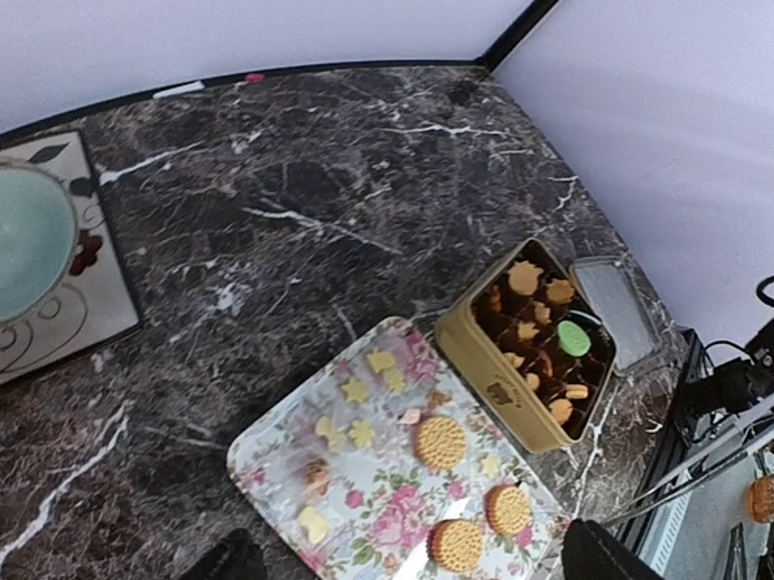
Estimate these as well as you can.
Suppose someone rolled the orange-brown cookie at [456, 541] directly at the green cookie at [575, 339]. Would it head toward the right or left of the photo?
right

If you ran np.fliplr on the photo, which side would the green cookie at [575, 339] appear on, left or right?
left

